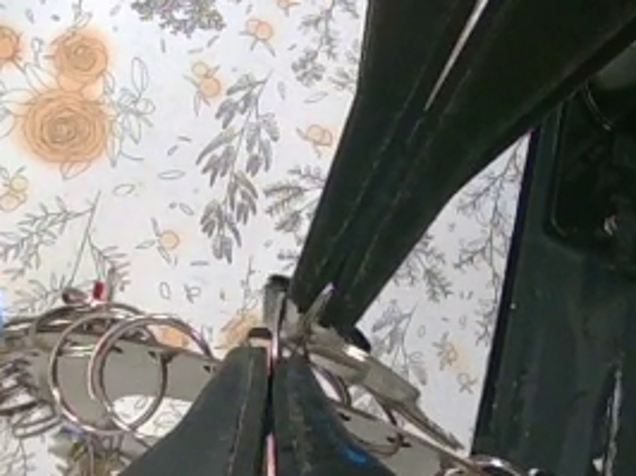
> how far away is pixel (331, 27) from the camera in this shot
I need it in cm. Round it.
52 cm
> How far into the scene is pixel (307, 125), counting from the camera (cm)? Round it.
49 cm
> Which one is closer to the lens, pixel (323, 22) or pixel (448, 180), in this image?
pixel (448, 180)
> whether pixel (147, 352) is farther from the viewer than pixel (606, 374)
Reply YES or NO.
NO
